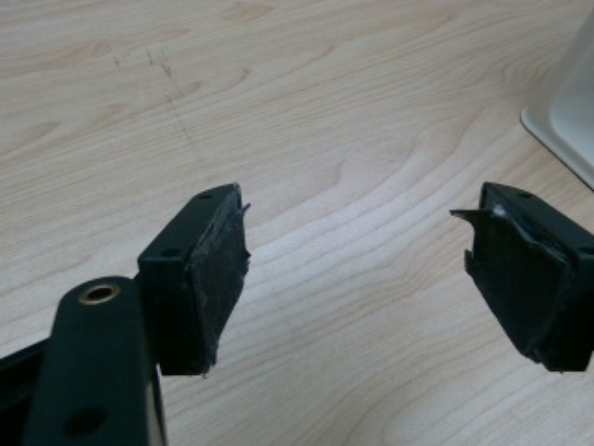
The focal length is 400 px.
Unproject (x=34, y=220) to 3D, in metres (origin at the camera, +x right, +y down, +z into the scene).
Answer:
(-0.127, -0.001, 0.207)

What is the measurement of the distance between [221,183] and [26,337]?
108 mm

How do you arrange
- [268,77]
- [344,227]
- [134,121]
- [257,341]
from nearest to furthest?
[257,341]
[344,227]
[134,121]
[268,77]

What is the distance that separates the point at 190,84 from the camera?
26.1 cm

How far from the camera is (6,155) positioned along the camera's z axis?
0.228m

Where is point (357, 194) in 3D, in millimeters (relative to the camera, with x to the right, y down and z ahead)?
(33, -16, 217)

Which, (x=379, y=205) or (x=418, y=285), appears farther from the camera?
(x=379, y=205)

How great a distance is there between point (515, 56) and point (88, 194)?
0.981ft

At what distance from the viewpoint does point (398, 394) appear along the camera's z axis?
0.533 feet

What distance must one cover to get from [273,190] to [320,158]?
0.112 feet

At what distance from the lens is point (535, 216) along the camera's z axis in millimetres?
84

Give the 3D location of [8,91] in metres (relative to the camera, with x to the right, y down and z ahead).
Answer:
(-0.170, -0.078, 0.254)

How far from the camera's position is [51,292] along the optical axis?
7.36 inches

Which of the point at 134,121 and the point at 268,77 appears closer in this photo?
the point at 134,121

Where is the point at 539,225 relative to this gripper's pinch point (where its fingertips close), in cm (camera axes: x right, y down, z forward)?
(3.7, 0.5, -2.5)

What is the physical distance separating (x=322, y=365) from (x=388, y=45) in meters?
0.231

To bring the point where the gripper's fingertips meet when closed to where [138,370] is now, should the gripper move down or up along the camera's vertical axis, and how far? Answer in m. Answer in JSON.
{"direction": "down", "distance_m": 0.025}

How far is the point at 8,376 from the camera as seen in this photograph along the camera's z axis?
0.068 m

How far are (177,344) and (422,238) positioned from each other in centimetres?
15.0

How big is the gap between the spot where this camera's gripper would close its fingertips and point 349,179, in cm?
11.8

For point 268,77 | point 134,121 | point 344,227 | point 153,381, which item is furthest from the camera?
point 268,77

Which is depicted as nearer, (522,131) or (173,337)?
(173,337)

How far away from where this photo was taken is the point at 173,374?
0.084 m

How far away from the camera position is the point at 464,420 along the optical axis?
0.157 m

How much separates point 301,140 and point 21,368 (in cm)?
18.9

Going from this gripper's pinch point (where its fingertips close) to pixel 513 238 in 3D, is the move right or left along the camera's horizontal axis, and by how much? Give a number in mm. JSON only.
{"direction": "right", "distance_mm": 35}

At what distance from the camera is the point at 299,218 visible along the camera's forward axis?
20.8cm
